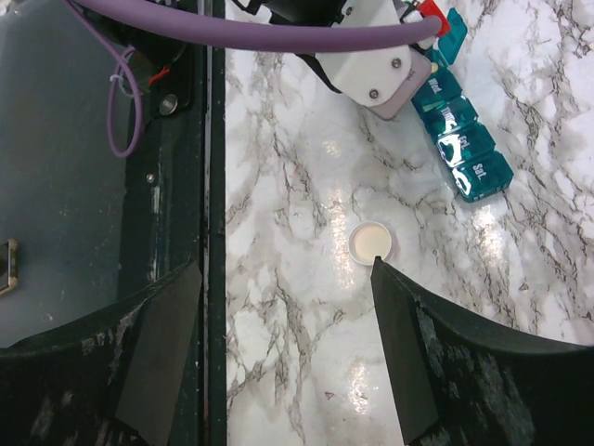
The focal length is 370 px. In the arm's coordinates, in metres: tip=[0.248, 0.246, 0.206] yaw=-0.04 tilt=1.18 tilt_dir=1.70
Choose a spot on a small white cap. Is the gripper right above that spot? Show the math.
Small white cap: at (369, 241)
Going straight down, the gripper lands at: (378, 301)
Offset right in the image ≈ -0.003 m
Offset up in the image ≈ 0.054 m
Image right, in the arm's axes = (cos(yaw), sin(yaw)) = (cos(-0.04), sin(-0.04)) = (0.999, -0.040)
Image up, in the arm's axes = (-sin(yaw), cos(yaw)) = (0.040, 0.999)
Move = offset right × image right + offset up × image up = -0.003 × (0.999, -0.040) + 0.054 × (0.040, 0.999) = (-0.001, 0.054) m
New position = tip + move = (0.248, 0.246) + (-0.001, 0.054) = (0.247, 0.300) m
Length of the move = √((-0.001)² + 0.054²) = 0.054 m
Lined up (within 0.02 m)? 0.054 ≥ 0.02, so no
